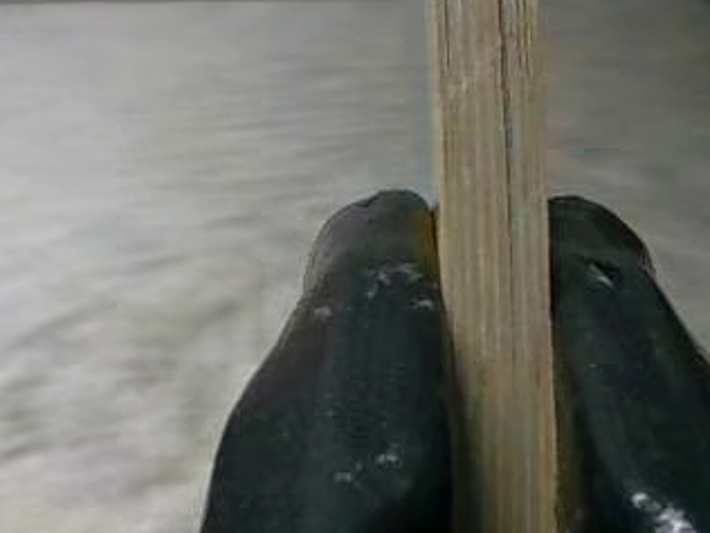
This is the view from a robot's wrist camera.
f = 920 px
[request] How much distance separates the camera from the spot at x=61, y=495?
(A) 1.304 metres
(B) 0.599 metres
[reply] B
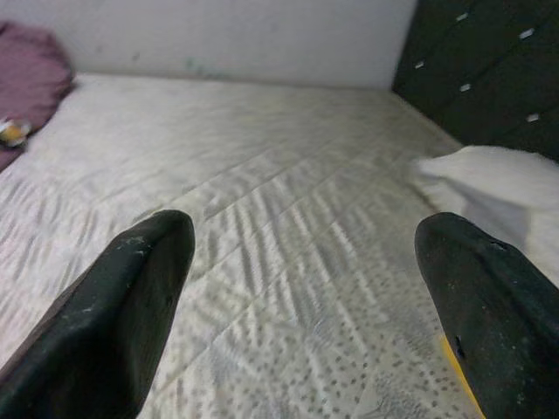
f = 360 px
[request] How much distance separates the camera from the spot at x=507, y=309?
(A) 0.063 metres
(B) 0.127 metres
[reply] A
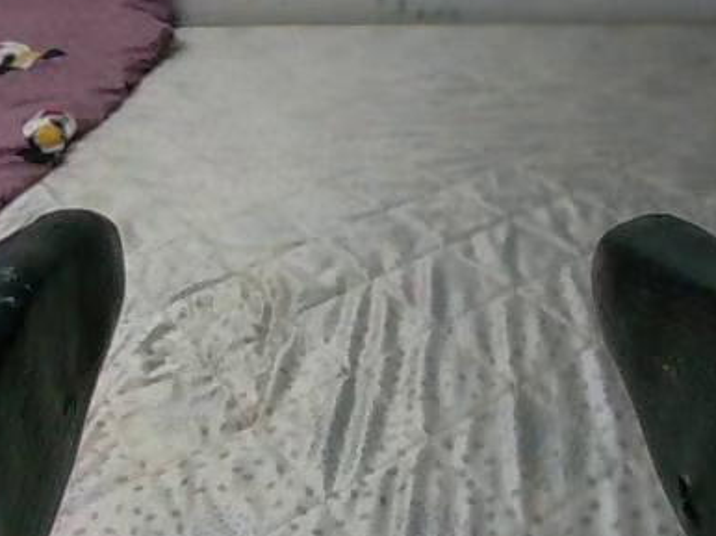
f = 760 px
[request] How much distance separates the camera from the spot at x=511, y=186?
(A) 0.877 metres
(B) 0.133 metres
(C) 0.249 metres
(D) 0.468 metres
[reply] A
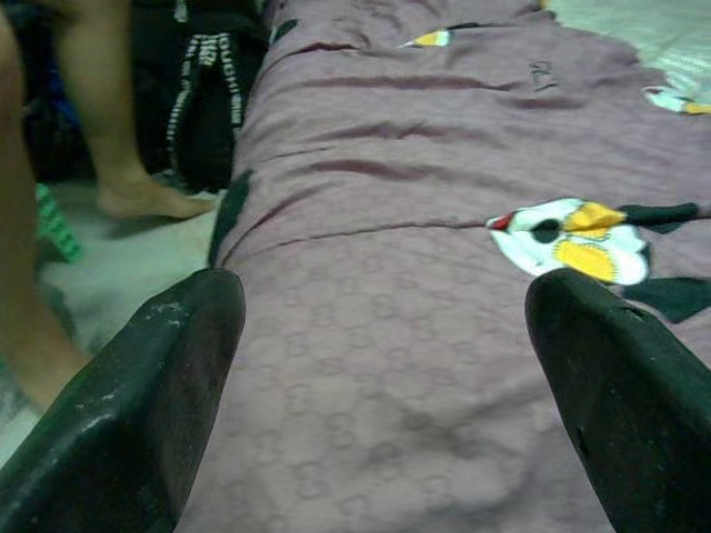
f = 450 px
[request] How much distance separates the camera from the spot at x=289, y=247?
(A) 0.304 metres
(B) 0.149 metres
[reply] A
